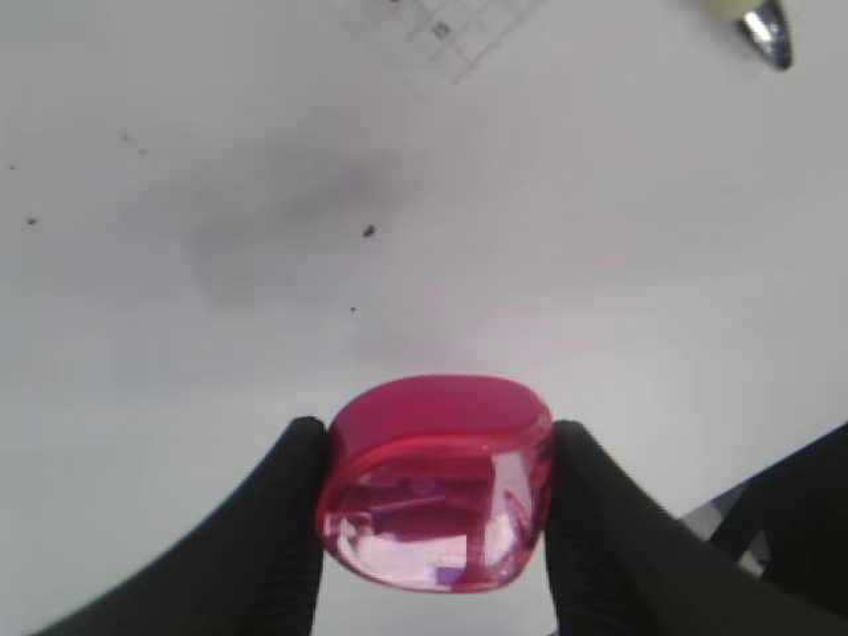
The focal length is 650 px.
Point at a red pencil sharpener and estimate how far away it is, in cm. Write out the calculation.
Position in the image: (437, 482)
Edge pixels: (326, 476), (550, 490)
Apparent size = sqrt((550 - 326)**2 + (490 - 476)**2) = 224 px
Physical size ~ 3.6 cm
Distance from the camera = focal length * physical size / apparent size = 650 * 3.6 / 224 = 10.4 cm
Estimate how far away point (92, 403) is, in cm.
15.6
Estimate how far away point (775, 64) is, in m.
0.117
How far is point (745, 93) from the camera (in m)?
0.126
